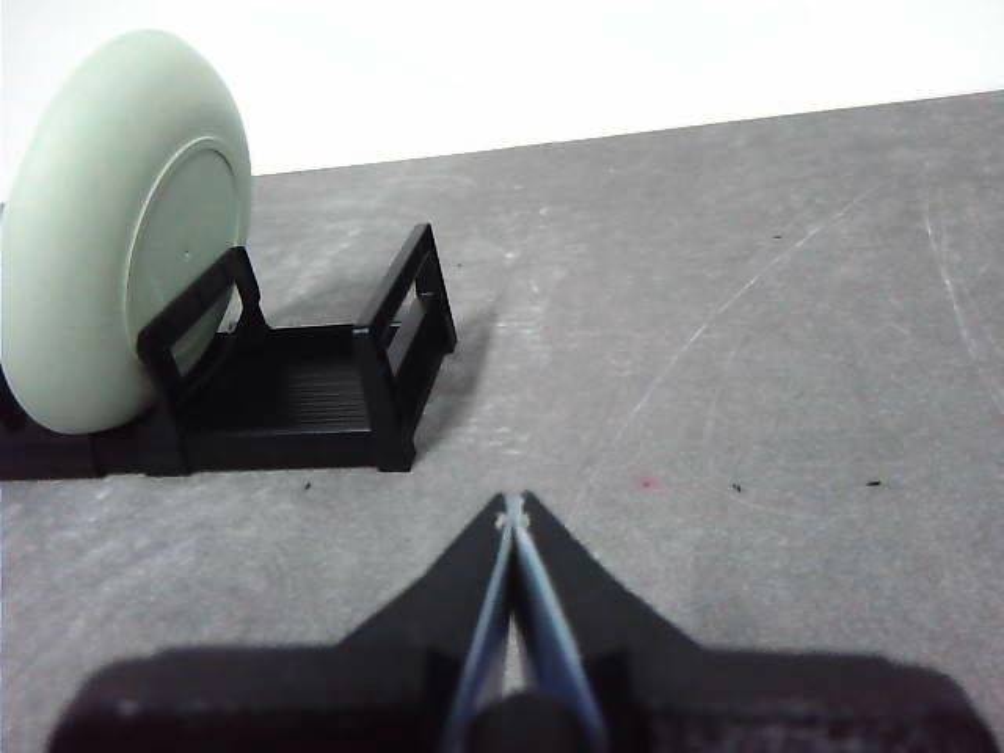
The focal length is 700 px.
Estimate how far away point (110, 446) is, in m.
0.363
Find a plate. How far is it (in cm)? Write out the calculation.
Location: (130, 192)
Endpoints: (17, 397), (209, 65)
Size in the image = √((209 − 17)² + (397 − 65)²) = 384 px
Actual size ≈ 17.2 cm
Depth = focal length × actual size / size in the image = 700 × 17.2 / 384 = 31.4 cm
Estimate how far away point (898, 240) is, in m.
0.458
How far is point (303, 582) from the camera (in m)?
0.292
